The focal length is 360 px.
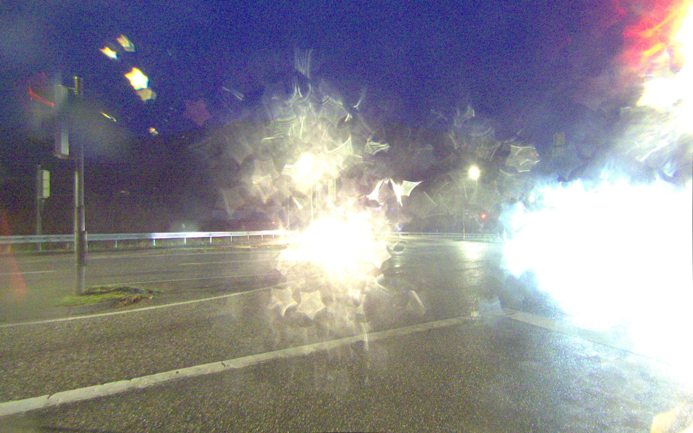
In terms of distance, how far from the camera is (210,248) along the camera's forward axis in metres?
15.0

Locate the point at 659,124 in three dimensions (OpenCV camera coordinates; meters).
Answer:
(13.98, -4.09, 16.00)

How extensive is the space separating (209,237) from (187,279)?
16.4 m

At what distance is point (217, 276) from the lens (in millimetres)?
8435

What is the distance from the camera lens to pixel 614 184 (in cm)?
1742

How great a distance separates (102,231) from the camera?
1979 centimetres

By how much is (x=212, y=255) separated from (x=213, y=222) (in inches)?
874

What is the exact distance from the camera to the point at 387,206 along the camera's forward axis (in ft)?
83.3

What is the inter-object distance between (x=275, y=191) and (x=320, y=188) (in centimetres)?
249

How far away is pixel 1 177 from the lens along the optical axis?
48.6 metres

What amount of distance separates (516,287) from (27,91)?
980 centimetres

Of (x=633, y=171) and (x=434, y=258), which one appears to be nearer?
(x=434, y=258)

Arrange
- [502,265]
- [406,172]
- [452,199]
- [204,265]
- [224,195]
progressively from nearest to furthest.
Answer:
[204,265] < [502,265] < [406,172] < [452,199] < [224,195]

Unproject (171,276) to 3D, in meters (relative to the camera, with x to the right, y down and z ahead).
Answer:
(-4.29, 1.33, 8.59)

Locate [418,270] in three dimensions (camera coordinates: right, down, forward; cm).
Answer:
(194, 137, 986)

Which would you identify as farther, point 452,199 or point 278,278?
point 452,199

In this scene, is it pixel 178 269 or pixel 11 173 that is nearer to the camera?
pixel 178 269

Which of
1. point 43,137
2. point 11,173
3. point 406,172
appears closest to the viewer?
point 43,137

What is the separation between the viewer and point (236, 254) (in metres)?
13.2

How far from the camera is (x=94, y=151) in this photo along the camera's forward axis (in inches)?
247

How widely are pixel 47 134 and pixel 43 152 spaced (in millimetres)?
294

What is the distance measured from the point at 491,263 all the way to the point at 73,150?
11.4 m

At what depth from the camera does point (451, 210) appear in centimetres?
3504
